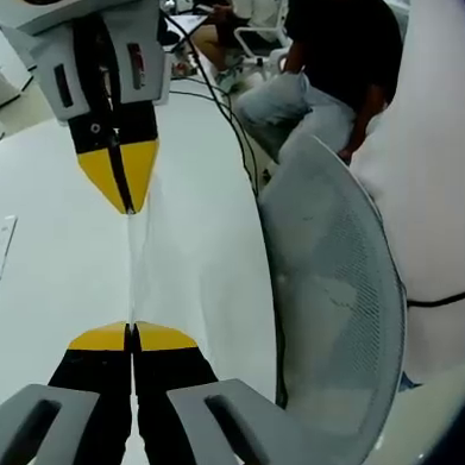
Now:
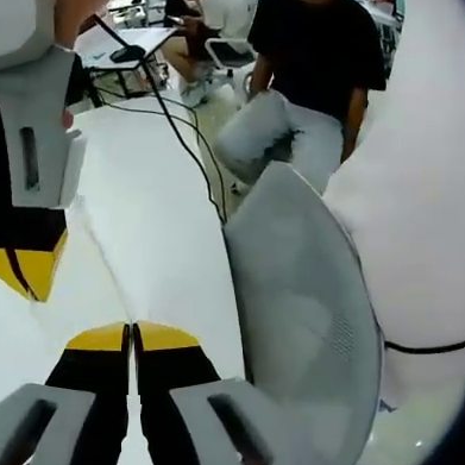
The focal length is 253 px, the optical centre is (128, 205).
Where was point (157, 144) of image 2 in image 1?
[194, 124]
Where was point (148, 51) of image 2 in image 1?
[182, 37]
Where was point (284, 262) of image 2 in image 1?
[314, 229]
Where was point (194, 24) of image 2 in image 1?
[223, 12]
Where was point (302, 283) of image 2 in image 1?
[331, 249]
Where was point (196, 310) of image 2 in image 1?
[232, 276]
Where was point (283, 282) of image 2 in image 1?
[313, 248]
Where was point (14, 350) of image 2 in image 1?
[51, 317]
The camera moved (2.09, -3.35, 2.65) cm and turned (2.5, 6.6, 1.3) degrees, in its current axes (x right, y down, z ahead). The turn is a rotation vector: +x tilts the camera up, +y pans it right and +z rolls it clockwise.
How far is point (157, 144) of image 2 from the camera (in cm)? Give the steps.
Match in image 1: (194, 124)
Lens distortion: too large to triangulate
Depth by eye: about 58.2 cm
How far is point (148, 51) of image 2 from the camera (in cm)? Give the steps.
Match in image 1: (182, 37)
Lens distortion: too large to triangulate
Depth by eye: about 61.9 cm
